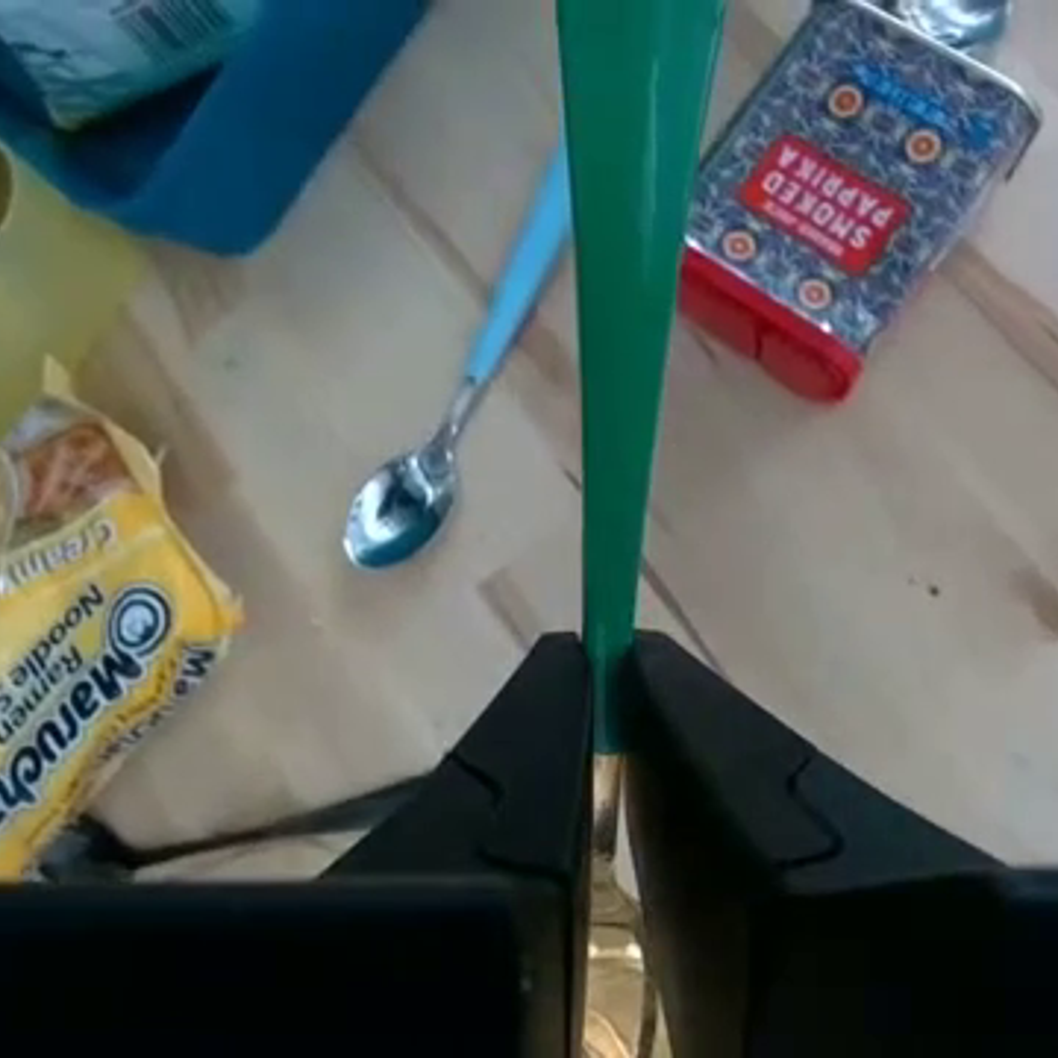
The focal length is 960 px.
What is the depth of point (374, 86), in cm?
31.7
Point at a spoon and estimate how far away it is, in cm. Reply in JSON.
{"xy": [407, 498], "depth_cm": 29.0}
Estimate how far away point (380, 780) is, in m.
0.300
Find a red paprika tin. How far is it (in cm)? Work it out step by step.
Location: (865, 151)
Edges: (735, 118), (936, 261)
Size in pixels = sqrt((936 - 735)**2 + (261 - 118)**2) = 247 px
Actual size ~ 6.2 cm
Depth = focal length * actual size / size in pixels = 960 * 6.2 / 247 = 24.1 cm
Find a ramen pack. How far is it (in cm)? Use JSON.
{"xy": [48, 621], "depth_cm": 28.5}
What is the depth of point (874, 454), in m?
0.272
